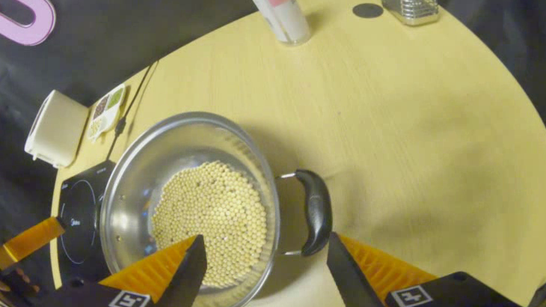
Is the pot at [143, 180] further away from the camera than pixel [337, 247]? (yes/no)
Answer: Yes
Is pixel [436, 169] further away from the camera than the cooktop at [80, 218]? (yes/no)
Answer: No
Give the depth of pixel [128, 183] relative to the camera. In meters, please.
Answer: About 0.308 m
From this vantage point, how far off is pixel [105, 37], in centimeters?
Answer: About 41.0 cm
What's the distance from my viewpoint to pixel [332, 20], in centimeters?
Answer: About 35.1 cm
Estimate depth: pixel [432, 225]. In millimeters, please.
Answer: About 191 mm
